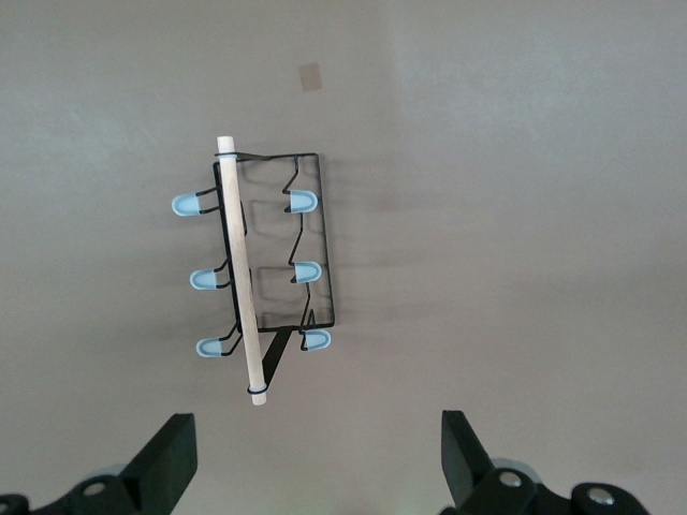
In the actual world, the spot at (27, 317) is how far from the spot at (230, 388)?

0.298 meters

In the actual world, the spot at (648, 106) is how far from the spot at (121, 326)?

0.737 meters

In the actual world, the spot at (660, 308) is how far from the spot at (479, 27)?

0.437 meters

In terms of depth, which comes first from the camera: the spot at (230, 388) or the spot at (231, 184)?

the spot at (231, 184)

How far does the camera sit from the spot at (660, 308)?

0.556 meters

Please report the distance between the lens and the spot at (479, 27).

0.481 meters

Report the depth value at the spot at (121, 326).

0.576 meters

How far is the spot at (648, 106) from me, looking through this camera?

0.498 meters

